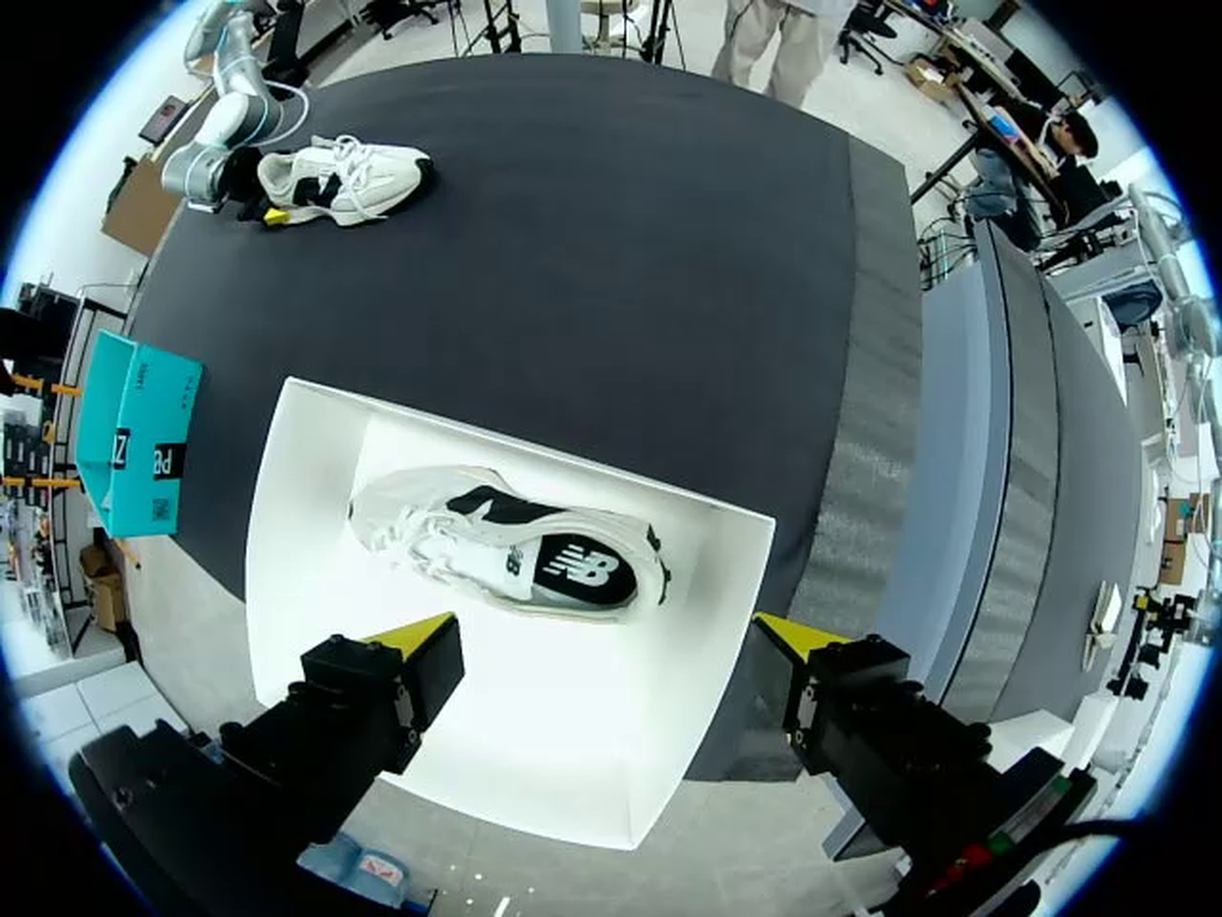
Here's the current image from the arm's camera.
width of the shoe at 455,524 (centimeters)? approx. 8.4 cm
